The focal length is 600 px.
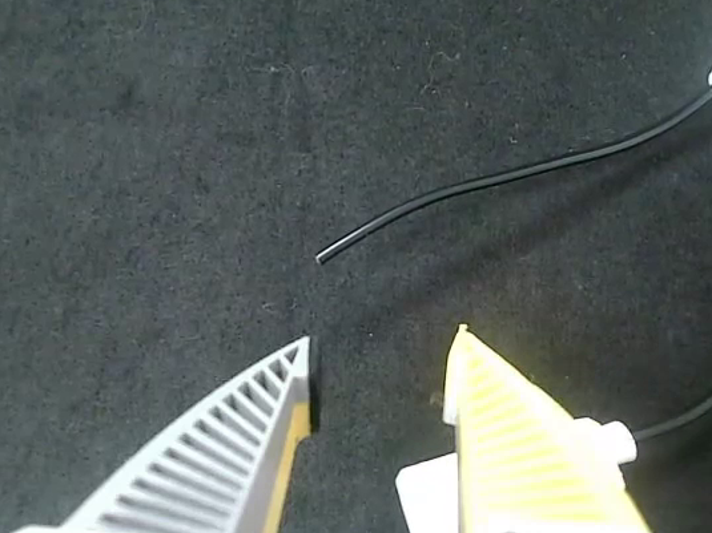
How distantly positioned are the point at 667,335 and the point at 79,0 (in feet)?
0.736

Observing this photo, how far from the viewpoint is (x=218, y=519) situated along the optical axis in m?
0.082

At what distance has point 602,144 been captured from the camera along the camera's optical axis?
18.5 cm

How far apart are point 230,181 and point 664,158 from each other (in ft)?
0.433

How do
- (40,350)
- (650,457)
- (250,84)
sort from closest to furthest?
1. (650,457)
2. (40,350)
3. (250,84)

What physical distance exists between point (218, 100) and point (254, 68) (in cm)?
1.7

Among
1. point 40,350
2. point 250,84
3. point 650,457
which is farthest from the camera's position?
point 250,84

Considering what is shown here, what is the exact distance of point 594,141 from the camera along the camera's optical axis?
0.186 metres

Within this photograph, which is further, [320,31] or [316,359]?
[320,31]

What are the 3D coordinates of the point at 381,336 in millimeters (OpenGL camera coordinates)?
(7, -20, -172)

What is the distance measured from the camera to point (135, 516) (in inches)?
3.19

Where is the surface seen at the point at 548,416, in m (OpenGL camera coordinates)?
(0.033, -0.026, -0.104)

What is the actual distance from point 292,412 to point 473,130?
115 mm

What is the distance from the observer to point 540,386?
16.5 centimetres

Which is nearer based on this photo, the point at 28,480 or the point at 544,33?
the point at 28,480

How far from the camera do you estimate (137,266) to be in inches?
7.29

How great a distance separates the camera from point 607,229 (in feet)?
0.581

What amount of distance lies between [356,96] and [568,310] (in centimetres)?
9.4

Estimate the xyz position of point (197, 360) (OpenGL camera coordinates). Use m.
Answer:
(-0.046, -0.027, -0.174)

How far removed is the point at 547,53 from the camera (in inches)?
7.74

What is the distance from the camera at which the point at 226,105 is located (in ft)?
0.658

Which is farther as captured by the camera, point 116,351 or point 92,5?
point 92,5

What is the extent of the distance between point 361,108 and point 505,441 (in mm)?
127
